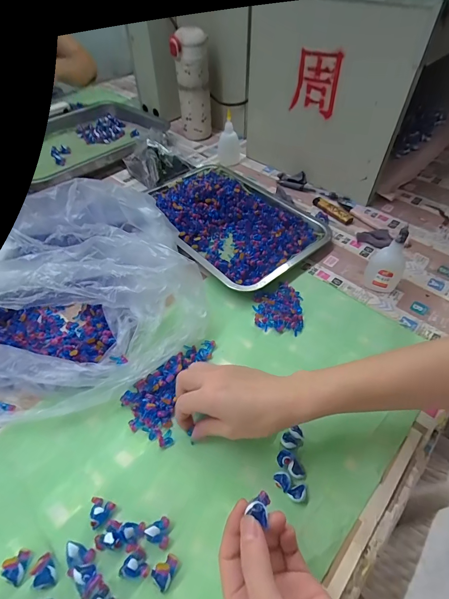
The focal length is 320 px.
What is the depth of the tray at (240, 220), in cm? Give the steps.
Endpoints: (152, 189), (291, 268)
True size ≈ 26.7 cm
Size in the image = √((291 - 152)² + (268 - 189)²) = 160 px
Depth = focal length · true size / size in the image = 320 · 26.7 / 160 = 53.4 cm
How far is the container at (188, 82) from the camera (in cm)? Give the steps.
Endpoints: (188, 26), (193, 140)
True size ≈ 24.9 cm
Size in the image = √((193 - 188)² + (140 - 26)²) = 114 px
Depth = focal length · true size / size in the image = 320 · 24.9 / 114 = 69.9 cm
